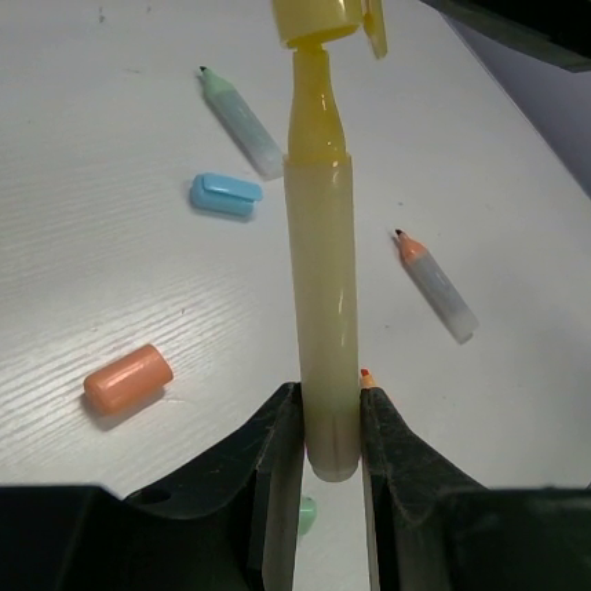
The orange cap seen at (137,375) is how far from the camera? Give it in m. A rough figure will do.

Somewhere near 0.27 meters.

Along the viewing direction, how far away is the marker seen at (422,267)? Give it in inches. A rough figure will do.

Estimated at 17 inches.

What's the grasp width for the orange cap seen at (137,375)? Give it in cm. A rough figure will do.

I'd estimate 2 centimeters.

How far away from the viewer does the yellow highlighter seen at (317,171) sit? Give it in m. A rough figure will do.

Roughly 0.10 meters.

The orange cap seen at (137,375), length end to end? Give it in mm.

Estimated 40 millimeters.

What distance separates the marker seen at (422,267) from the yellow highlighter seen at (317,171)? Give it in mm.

Approximately 335 millimeters.

